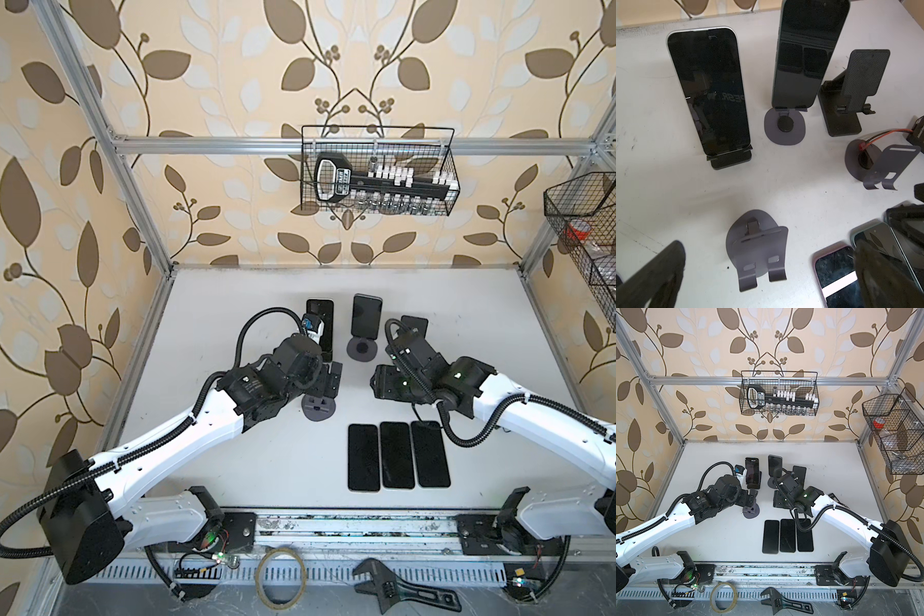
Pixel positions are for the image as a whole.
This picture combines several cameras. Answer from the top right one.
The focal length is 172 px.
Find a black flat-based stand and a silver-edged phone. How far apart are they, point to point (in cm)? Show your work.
Black flat-based stand: pixel (731, 161), depth ≈ 29.4 cm
Silver-edged phone: pixel (710, 90), depth ≈ 20.7 cm
Difference in the image plane ≈ 8.3 cm
Depth difference = 29.4 − 20.7 = 8.7 cm
Total distance = √(difference in the image plane² + depth difference²) = √(8.3² + 8.7²) = 12.0 cm
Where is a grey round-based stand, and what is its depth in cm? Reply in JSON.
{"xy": [783, 126], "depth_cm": 33.2}
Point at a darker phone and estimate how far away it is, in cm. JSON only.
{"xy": [809, 53], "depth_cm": 21.2}
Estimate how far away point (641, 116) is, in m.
0.310
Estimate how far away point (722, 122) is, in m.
0.234
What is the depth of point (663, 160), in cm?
28.8
